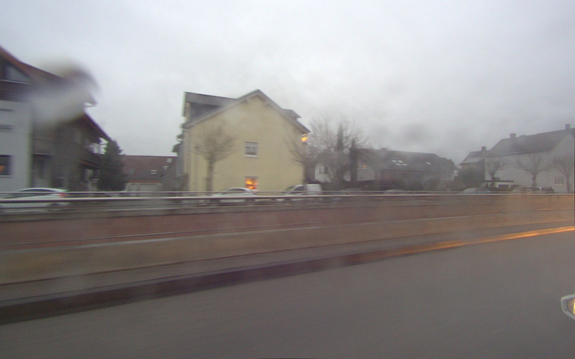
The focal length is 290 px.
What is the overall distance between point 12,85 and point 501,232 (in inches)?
1032

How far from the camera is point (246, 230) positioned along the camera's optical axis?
47.1 ft

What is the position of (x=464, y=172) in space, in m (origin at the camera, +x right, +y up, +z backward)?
(28.21, 1.40, -47.50)

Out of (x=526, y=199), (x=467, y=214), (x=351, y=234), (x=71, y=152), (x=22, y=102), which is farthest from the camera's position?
(x=22, y=102)

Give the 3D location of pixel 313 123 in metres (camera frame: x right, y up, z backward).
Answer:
(2.55, 6.15, -32.20)

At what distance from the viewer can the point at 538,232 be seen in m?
9.31

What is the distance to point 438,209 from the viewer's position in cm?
872

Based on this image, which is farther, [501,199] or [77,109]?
[77,109]

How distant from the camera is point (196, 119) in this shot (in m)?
22.9

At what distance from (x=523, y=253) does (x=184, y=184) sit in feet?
70.3

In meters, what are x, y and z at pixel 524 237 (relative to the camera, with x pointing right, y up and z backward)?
(6.45, -1.49, -8.09)

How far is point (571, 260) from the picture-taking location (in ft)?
19.3

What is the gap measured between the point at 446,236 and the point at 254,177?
19.4 metres

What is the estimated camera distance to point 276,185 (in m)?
26.3

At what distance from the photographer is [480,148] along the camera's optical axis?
2224 inches

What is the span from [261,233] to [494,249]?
10.1m

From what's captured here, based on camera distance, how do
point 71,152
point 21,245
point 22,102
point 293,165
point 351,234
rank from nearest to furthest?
point 351,234, point 21,245, point 71,152, point 22,102, point 293,165

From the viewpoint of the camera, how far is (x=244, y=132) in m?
25.0

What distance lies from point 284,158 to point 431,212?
19.0 metres

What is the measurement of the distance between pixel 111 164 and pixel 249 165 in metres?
30.0

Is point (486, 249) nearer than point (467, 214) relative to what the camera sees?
Yes

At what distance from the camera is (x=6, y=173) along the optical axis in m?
18.1
